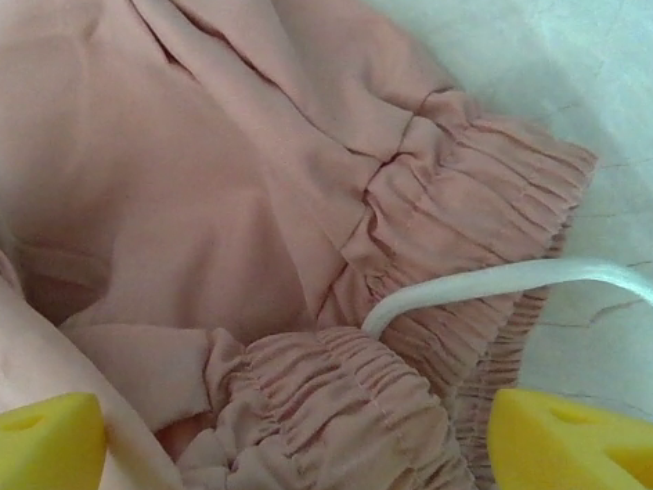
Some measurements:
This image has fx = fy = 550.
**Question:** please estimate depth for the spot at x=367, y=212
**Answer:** Roughly 13.4 centimetres

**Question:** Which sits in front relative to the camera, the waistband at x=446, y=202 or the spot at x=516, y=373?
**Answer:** The waistband at x=446, y=202

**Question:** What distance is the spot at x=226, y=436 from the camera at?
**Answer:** Roughly 11.7 centimetres

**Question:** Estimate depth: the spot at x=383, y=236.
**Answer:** Roughly 12.9 centimetres

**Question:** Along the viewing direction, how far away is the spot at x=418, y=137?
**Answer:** Roughly 13.0 centimetres

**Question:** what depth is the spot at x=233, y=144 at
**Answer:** Roughly 16.2 centimetres

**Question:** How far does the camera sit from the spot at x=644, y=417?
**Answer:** Roughly 15.6 centimetres

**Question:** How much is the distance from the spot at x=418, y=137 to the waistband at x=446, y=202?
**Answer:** Roughly 1.8 centimetres

